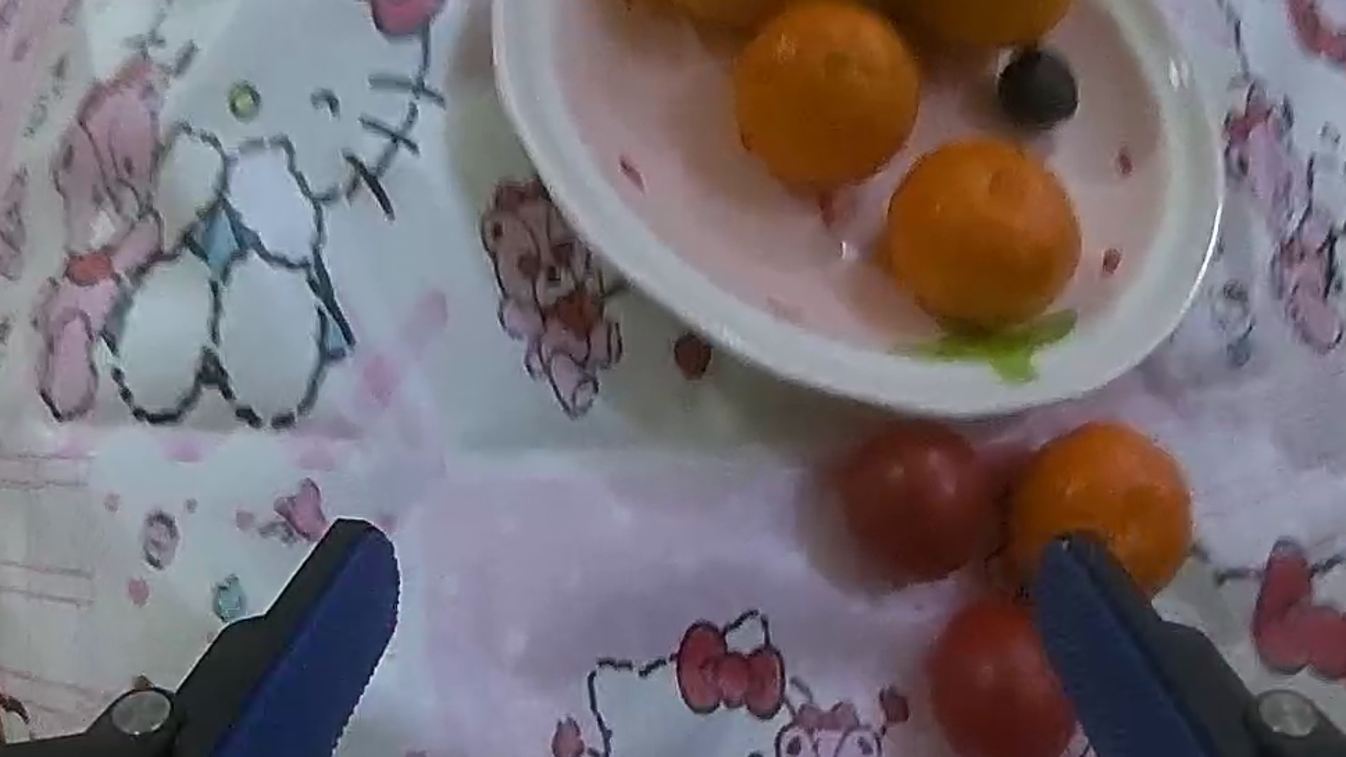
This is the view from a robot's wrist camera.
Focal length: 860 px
(1) If the photo were flipped vertically, which side would the small orange at (x=981, y=234) be on, left or right?
Solution: Right.
(2) Would a gripper entering from the right border of the photo reach the small orange at (x=981, y=234) sooner than one entering from the left border?
Solution: Yes.
